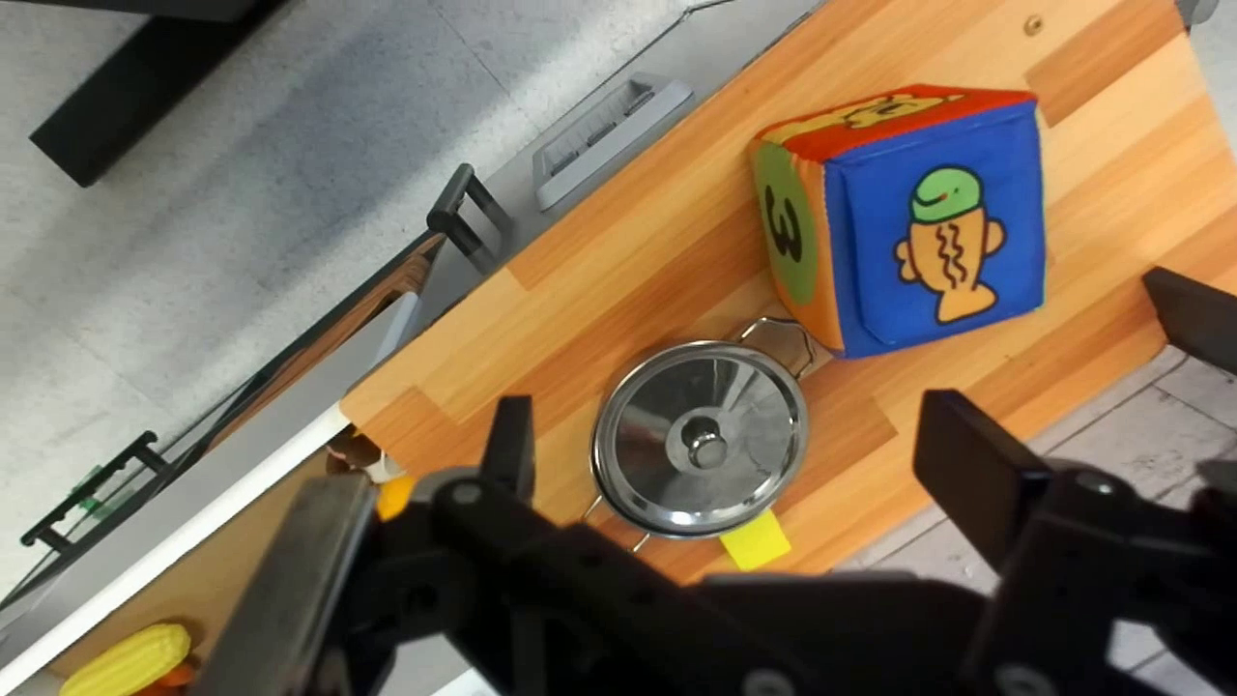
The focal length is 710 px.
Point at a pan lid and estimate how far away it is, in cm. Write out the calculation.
Pixel: (702, 421)
Edges: (593, 438), (806, 438)
Size in the image = 806 - 593 = 213 px
Physical size ≈ 9.9 cm
Distance from the camera = focal length * physical size / size in the image = 710 * 9.9 / 213 = 33.0 cm
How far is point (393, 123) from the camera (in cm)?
83.8
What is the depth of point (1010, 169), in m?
0.22
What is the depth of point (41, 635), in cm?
39.0
